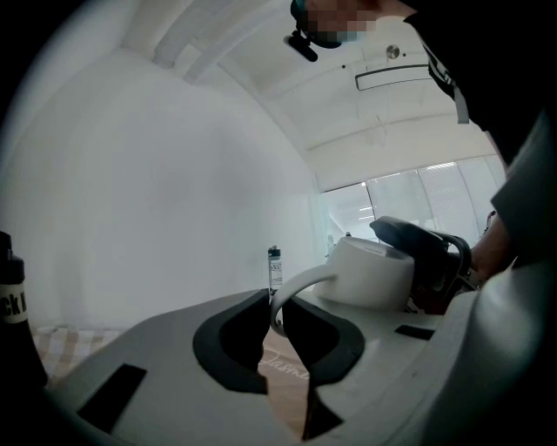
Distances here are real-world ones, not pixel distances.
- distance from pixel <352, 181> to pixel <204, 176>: 280 centimetres
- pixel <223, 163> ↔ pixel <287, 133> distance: 155 centimetres
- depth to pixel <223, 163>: 61 centimetres
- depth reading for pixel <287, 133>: 171 centimetres
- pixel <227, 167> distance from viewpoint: 63 centimetres
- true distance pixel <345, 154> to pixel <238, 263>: 302 centimetres
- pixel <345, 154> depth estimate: 248 centimetres
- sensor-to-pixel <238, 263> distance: 58 centimetres
